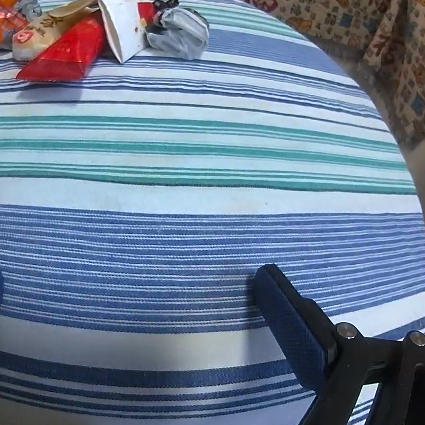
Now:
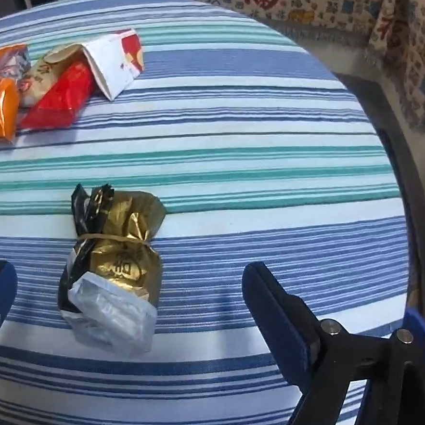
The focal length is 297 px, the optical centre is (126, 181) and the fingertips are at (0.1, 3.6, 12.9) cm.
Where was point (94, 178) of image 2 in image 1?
[101, 140]
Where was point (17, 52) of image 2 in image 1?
out of view
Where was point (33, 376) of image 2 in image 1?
[20, 385]
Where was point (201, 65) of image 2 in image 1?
[216, 43]
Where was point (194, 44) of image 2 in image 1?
[207, 23]
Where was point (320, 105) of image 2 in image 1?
[339, 97]
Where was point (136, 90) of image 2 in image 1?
[148, 57]
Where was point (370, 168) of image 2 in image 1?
[390, 163]
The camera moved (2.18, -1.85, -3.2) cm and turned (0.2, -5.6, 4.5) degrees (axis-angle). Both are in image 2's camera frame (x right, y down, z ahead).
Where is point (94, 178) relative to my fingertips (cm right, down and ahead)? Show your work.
Same point in image 1: (101, 140)
Lens distortion: small
Without the rotation = (101, 140) rotated by (-0.2, 5.6, -4.5) degrees = (127, 142)
Shift in y = 142 − 178 = -36 px
Pixels from centre = 142 − 181 = -39 px
Depth = (focal length × move down − pixels from centre × move ahead) ÷ shift = (297 × (-1.85) − (-39) × (-3.2)) ÷ (-36) = (-549.45 − 124.8) ÷ (-36) = -674.25 ÷ (-36) = 18.7 cm
Right of the camera = (x − centre x) × depth ÷ focal length = (94 − 126) × 18.7 ÷ 297 = -2.0 cm
Down from the camera = (y − centre y) × depth ÷ focal length = (178 − 181) × 18.7 ÷ 297 = -0.2 cm
From the fingertips = (right, down, depth) − fingertips = (-2.0, -0.2, 18.7) − (0.1, 3.6, 12.9) = (-2.1, -3.8, 5.8) cm
Between the fingers? no
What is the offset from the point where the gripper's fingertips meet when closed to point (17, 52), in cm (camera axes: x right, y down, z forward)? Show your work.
Same point in image 1: out of view, so can't triangulate
Estimated depth ≈ 21.4 cm
Right of the camera ≈ -8.9 cm
Down from the camera ≈ -10.5 cm
From the fingertips = (right, down, depth) − fingertips = (-8.9, -10.5, 21.4) − (0.1, 3.6, 12.9) = (-9.0, -14.1, 8.5) cm
Between the fingers? no
